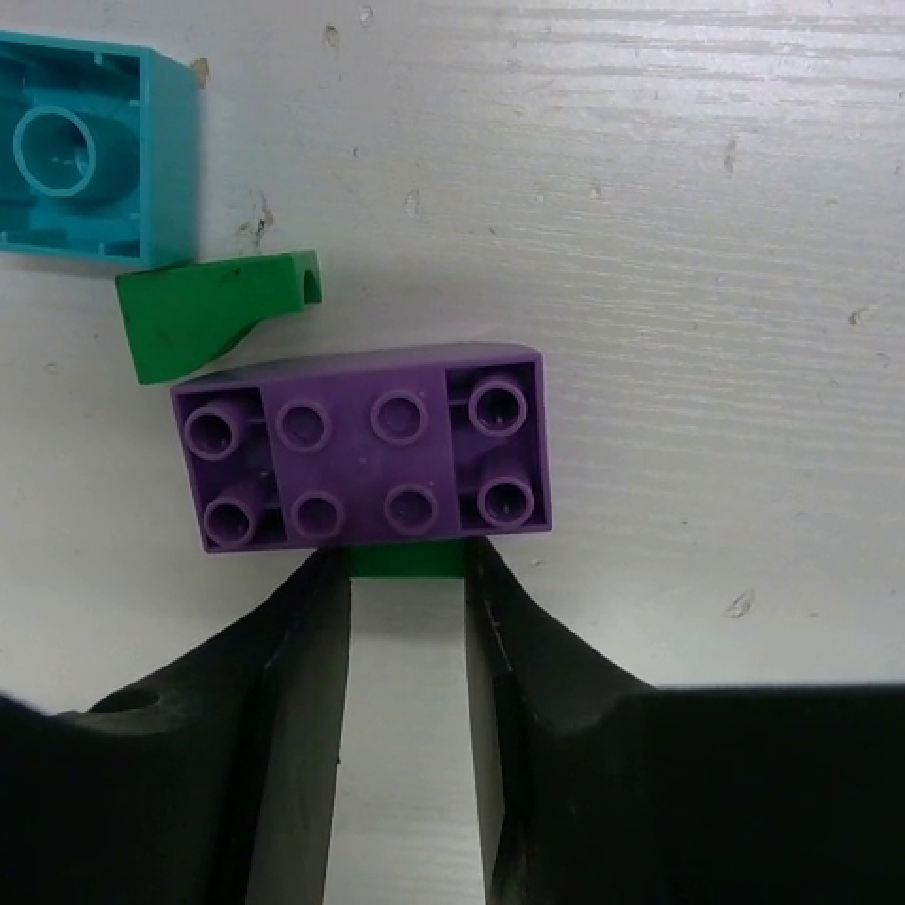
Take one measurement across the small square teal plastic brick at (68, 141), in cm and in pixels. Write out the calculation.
Actual size ≈ 3.1 cm
Endpoints: (56, 254), (80, 41)
Apparent size = √((80 − 56)² + (254 − 41)²) = 214 px
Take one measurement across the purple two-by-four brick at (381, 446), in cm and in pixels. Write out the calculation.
Actual size ≈ 6.2 cm
Endpoints: (187, 462), (544, 433)
Apparent size = √((544 − 187)² + (462 − 433)²) = 358 px
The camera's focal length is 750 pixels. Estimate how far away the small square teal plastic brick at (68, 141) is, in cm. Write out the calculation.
Depth = focal length × actual size / apparent size = 750 × 3.1 / 214 = 10.9 cm
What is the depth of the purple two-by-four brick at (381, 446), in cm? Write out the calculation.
Depth = focal length × actual size / apparent size = 750 × 6.2 / 358 = 13.0 cm
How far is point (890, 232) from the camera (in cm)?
12.7
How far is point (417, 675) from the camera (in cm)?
16.3
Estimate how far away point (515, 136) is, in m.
0.127
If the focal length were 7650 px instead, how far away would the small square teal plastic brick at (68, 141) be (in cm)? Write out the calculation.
Depth = focal length × actual size / apparent size = 7650 × 3.1 / 214 = 110.8 cm
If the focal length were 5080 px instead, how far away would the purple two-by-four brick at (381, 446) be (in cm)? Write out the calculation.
Depth = focal length × actual size / apparent size = 5080 × 6.2 / 358 = 88.0 cm
